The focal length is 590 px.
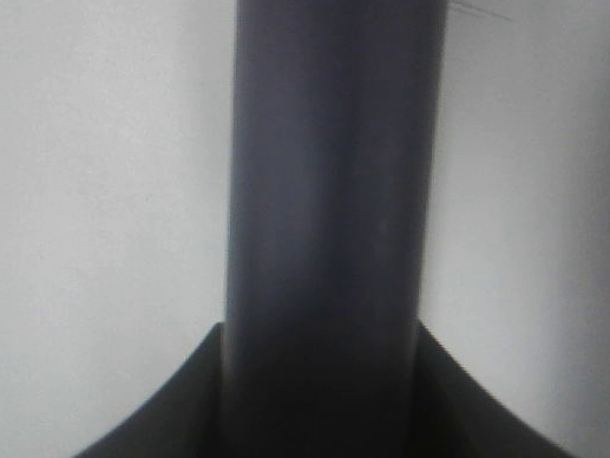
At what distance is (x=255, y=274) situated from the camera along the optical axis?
3.40 inches

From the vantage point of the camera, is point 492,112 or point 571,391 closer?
point 492,112

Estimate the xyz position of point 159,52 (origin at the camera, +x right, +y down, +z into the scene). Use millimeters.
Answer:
(-49, -60, 200)

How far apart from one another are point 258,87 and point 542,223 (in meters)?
0.18

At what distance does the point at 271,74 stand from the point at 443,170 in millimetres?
148

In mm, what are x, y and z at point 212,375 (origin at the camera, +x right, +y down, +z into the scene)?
(-15, 23, 95)

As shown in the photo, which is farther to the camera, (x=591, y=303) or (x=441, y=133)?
(x=591, y=303)

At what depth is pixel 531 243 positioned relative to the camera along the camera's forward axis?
0.758 feet

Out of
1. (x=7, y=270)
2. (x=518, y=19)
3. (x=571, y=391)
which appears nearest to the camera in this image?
(x=518, y=19)

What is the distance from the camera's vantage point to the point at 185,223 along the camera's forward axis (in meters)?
0.22

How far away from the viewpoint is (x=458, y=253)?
0.758ft

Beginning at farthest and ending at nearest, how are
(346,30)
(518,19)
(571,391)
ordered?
(571,391), (518,19), (346,30)

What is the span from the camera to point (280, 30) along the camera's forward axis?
3.19 inches

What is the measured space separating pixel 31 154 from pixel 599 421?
0.26 metres

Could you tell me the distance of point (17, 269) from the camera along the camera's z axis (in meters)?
0.23

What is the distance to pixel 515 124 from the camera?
0.21 metres

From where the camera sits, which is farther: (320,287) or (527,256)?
(527,256)

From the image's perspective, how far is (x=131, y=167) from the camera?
213 mm

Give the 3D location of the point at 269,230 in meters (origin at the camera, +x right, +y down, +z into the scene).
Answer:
(-0.005, 0.000, 0.085)

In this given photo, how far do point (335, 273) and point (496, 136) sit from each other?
6.00 inches

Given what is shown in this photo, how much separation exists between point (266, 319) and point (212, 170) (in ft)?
0.45

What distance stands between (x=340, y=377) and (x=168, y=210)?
0.483ft

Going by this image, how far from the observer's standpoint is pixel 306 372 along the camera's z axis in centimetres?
8.6
